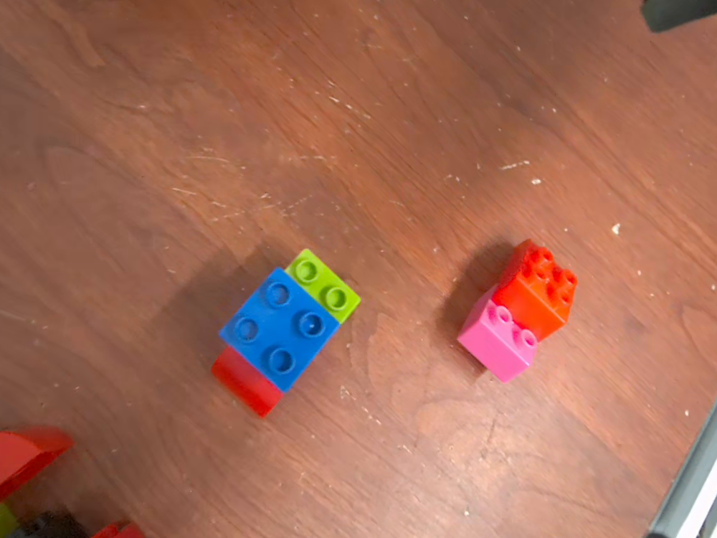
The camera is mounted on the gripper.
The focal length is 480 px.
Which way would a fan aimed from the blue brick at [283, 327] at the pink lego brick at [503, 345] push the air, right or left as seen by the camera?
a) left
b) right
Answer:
b
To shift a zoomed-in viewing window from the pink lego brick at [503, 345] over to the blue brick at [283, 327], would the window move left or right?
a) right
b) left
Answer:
b
